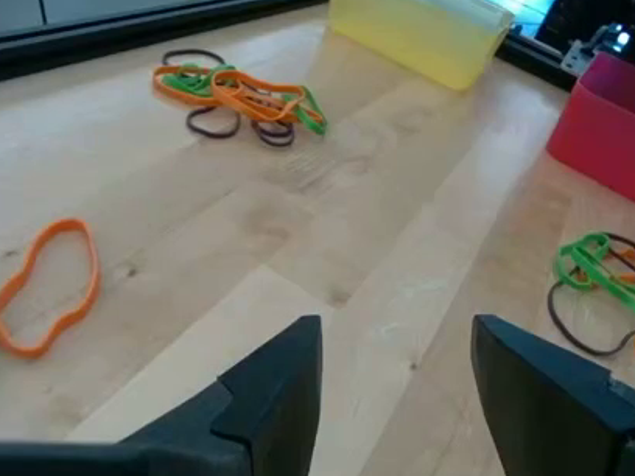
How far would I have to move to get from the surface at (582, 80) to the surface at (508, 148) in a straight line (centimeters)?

11.0

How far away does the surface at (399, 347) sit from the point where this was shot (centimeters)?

24.3

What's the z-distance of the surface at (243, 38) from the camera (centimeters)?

47.1

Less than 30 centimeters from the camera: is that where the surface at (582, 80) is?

no

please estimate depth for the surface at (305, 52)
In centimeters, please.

48.6

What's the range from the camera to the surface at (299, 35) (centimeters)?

51.7

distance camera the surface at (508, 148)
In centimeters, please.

45.0

